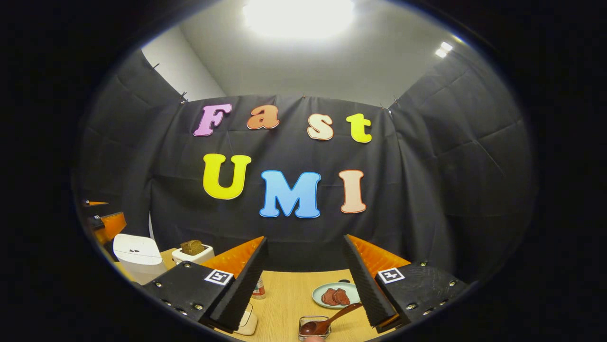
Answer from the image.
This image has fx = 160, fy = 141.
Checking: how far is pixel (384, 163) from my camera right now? 3.1 feet.
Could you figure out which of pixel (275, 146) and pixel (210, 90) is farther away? Pixel (210, 90).
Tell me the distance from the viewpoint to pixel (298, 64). 5.4 feet.
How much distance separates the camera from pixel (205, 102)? 3.2 feet.
